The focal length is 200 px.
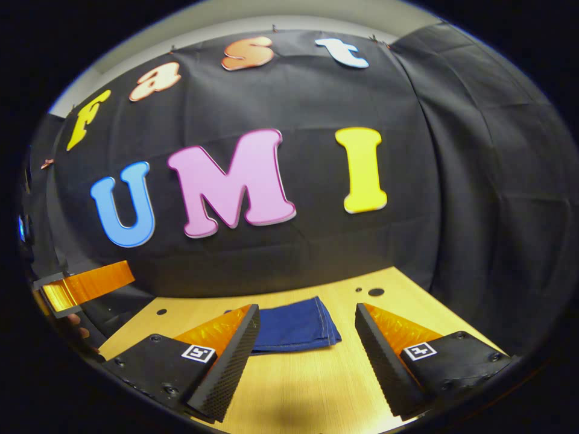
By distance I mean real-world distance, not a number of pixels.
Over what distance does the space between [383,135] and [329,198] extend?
33.9 centimetres

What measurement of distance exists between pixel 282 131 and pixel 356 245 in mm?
500

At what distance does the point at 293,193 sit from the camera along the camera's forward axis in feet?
1.916

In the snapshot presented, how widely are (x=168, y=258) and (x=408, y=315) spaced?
2.643ft

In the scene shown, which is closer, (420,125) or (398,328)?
(398,328)

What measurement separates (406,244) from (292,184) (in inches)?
20.51

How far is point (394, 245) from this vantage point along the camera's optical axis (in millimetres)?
659

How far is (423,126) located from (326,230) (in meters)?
0.650

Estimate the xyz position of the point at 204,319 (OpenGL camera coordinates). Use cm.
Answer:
(-33.1, -43.6, -58.5)

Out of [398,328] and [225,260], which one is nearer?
[398,328]

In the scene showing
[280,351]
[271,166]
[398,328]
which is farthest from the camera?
[271,166]

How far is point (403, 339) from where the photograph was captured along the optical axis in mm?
71

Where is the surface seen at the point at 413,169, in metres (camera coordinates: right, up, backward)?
(0.468, 0.212, -0.607)

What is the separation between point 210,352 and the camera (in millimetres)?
64

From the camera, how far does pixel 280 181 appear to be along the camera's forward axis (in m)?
0.570

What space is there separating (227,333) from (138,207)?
0.655 meters

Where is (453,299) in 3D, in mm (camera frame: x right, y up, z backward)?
(707, -405, -537)

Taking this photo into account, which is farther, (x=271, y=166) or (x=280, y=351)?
(x=271, y=166)

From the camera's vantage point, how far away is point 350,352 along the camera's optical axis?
32.9 centimetres

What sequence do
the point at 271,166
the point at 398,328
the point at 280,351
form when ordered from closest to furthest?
the point at 398,328, the point at 280,351, the point at 271,166

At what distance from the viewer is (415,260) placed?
68.2 cm

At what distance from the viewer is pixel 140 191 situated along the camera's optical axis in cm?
50.8

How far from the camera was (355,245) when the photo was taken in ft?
2.120
